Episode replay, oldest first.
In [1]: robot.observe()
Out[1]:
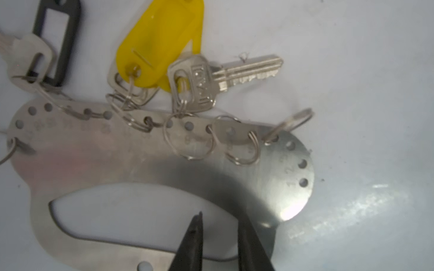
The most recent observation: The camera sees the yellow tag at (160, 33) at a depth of 9.1 cm.
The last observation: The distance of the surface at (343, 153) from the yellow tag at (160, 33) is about 10.2 cm.
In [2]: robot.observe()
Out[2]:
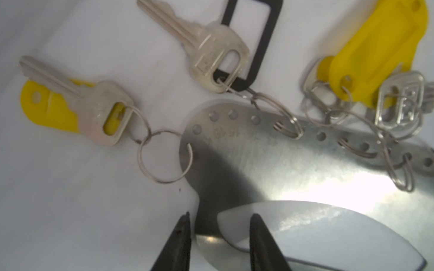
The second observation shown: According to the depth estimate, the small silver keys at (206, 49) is 8.6 cm from the camera.
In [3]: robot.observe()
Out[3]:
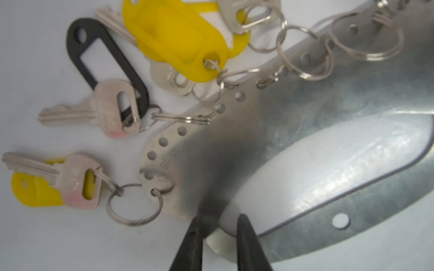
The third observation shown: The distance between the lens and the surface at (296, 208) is 9.8 cm.
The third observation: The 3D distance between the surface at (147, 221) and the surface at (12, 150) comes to 7.7 cm.
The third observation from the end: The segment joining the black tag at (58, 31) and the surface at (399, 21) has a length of 16.5 cm.
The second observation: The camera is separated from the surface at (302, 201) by 10.1 cm.
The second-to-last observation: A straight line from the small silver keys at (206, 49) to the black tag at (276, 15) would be 3.3 cm long.
